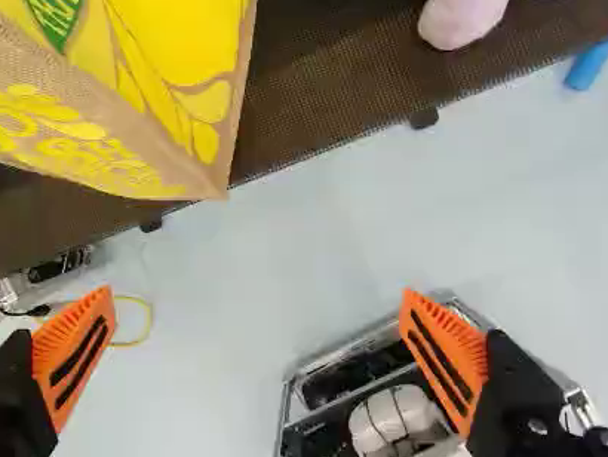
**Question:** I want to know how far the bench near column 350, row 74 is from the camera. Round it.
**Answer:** 42 cm

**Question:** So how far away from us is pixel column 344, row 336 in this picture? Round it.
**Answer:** 109 cm

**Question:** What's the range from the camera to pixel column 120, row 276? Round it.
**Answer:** 108 cm

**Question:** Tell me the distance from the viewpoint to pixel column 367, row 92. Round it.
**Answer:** 42 cm

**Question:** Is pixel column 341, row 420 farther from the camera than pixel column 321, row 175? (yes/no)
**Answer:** No

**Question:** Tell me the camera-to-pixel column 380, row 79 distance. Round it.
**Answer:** 42 cm

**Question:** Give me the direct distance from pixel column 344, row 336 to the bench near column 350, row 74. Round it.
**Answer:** 84 cm

